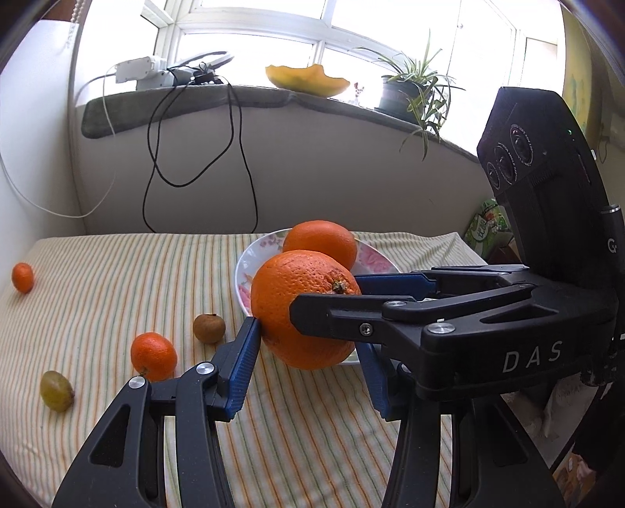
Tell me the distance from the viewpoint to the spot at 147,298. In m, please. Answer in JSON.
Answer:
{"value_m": 0.196}
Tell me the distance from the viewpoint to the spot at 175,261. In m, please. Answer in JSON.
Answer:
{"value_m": 0.243}
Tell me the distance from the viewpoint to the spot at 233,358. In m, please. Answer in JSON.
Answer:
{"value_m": 0.084}
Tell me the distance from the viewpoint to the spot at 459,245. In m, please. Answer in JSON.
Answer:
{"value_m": 0.405}
